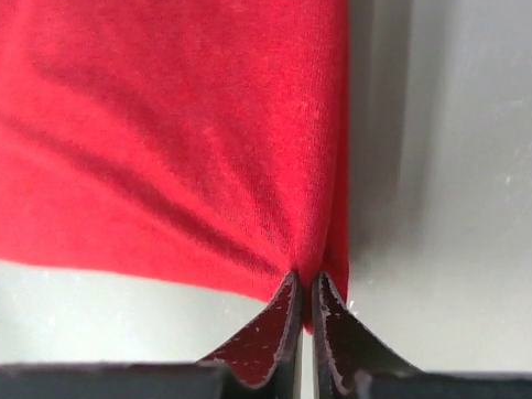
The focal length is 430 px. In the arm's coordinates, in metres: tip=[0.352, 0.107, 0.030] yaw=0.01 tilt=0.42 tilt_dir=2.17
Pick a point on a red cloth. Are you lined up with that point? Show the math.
Red cloth: pixel (156, 95)
Going straight down, the gripper lands at: (320, 251)
Error right in the image ≈ -0.055 m
Error up in the image ≈ 0.056 m
Image right, in the arm's axes = (cos(yaw), sin(yaw)) = (cos(0.01), sin(0.01)) = (1.000, 0.010)
Image up, in the arm's axes = (-sin(yaw), cos(yaw)) = (-0.010, 1.000)
Move = error right * image right + error up * image up = -0.055 * (1.000, 0.010) + 0.056 * (-0.010, 1.000) = (-0.056, 0.055) m
Goal = tip + move = (0.352, 0.107) + (-0.056, 0.055) = (0.296, 0.162) m
Length of the move = sqrt((-0.056)^2 + 0.055^2) = 0.078 m
Lined up (within 0.02 m)? 0.078 >= 0.02, so no
